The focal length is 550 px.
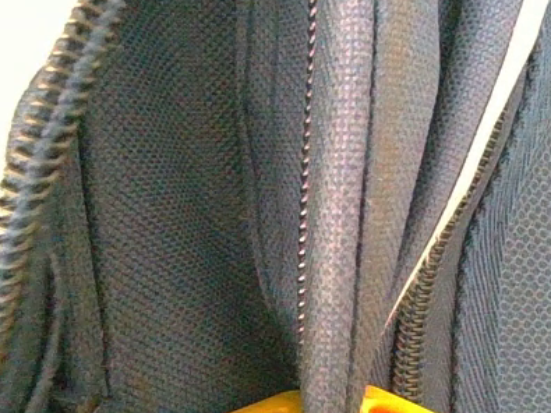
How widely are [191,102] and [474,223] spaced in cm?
5.9

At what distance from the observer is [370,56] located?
0.062 m

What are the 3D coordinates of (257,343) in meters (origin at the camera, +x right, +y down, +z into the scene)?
(-0.003, 0.025, 0.101)

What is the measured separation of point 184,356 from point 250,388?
0.014 metres

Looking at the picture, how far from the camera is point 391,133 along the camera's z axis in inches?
2.66

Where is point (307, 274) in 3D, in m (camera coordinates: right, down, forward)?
(0.004, 0.008, 0.066)

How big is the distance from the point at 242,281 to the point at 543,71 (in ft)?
0.238

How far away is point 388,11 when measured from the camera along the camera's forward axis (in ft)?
0.206

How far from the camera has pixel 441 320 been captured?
107 millimetres

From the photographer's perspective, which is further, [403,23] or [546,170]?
[546,170]

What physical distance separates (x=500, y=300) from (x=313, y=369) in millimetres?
61

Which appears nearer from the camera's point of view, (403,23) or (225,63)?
(403,23)

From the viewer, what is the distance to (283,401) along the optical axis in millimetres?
84

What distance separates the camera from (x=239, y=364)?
0.326 ft

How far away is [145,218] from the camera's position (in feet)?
0.309

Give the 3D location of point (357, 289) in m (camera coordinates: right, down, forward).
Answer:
(0.010, 0.010, 0.066)

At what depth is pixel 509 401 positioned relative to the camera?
0.367 feet

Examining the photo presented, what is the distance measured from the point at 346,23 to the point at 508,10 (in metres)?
0.037

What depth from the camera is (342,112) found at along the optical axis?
6.2cm

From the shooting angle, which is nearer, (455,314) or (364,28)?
(364,28)
